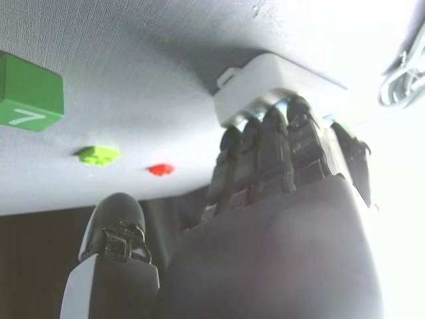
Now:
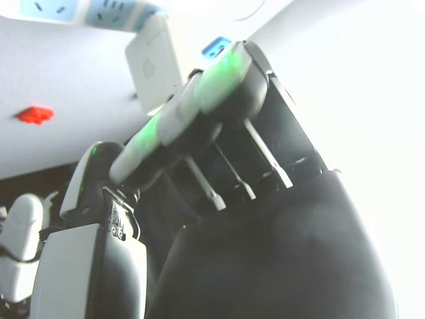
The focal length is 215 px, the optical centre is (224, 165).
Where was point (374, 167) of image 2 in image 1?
out of view
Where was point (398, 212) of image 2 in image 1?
out of view
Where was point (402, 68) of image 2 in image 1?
out of view
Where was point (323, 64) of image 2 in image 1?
[415, 152]
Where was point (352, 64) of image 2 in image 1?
out of view
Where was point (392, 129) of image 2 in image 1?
out of view
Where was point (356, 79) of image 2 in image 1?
out of view
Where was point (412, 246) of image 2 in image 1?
out of view
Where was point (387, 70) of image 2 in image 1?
out of view
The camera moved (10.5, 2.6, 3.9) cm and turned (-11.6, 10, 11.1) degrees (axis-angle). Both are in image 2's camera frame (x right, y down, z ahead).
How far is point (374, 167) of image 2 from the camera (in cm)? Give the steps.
Match in image 1: out of view, so can't triangulate
Depth by eye ≈ 54.7 cm
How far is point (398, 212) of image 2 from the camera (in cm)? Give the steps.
Match in image 1: out of view, so can't triangulate
Depth by eye ≈ 54.3 cm
